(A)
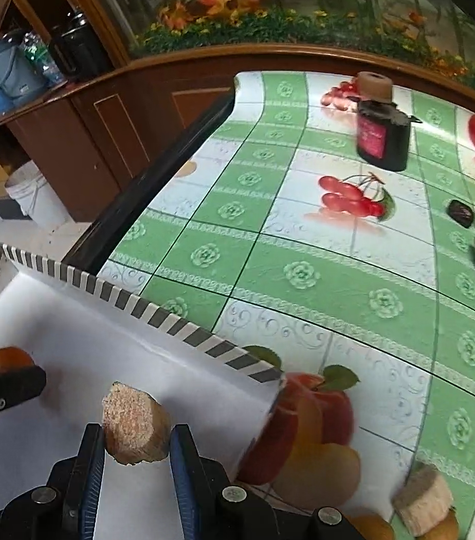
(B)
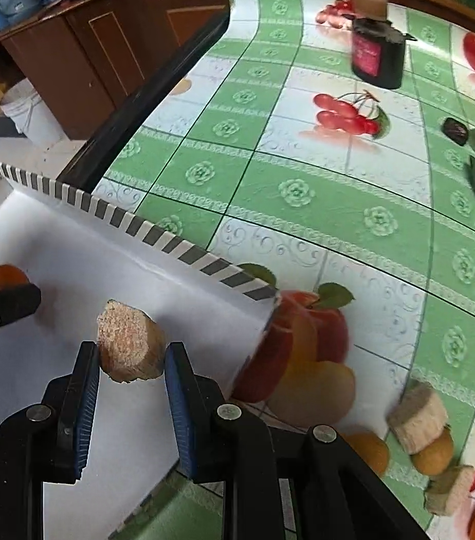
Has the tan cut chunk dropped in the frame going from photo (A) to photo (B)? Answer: no
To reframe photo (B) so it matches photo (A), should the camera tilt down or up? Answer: up
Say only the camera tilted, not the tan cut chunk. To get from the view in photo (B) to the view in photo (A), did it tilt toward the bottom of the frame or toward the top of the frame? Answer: toward the top of the frame
